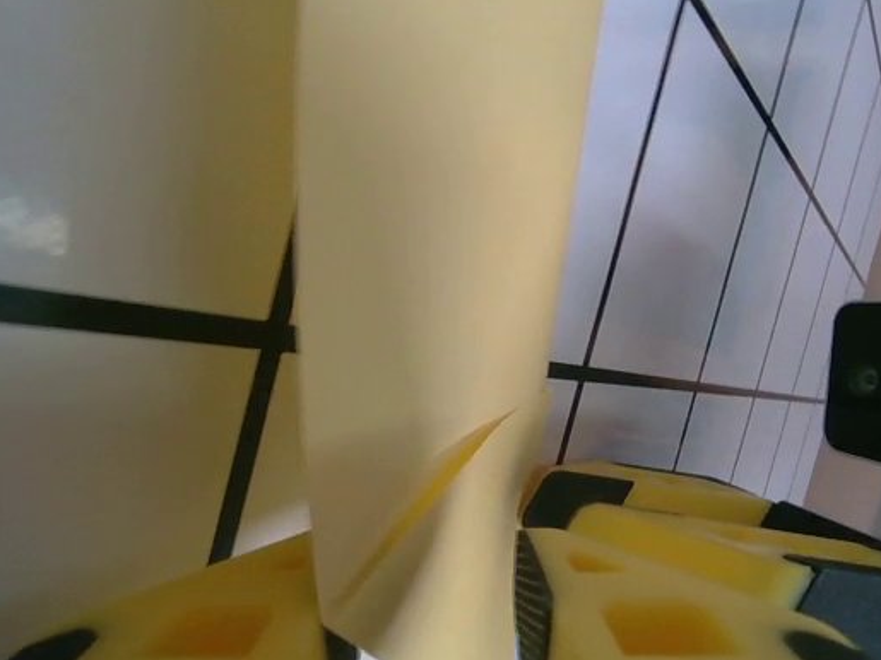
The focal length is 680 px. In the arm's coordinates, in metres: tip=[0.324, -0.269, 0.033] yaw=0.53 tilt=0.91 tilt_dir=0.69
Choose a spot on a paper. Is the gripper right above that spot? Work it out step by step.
Paper: at (433, 240)
Going straight down, the gripper lands at: (324, 497)
Error right in the picture ≈ 0.017 m
Error up in the picture ≈ 0.040 m
Picture right, in the arm's axes = (cos(yaw), sin(yaw)) = (cos(0.53), sin(0.53)) = (0.863, 0.506)
Picture up, in the arm's axes = (-sin(yaw), cos(yaw)) = (-0.506, 0.863)
Move = error right * picture right + error up * picture up = 0.017 * (0.863, 0.506) + 0.040 * (-0.506, 0.863) = (-0.006, 0.043) m
New position = tip + move = (0.324, -0.269) + (-0.006, 0.043) = (0.318, -0.226) m
Length of the move = sqrt((-0.006)^2 + 0.043^2) = 0.043 m
Lined up (within 0.02 m)? 0.043 >= 0.02, so no
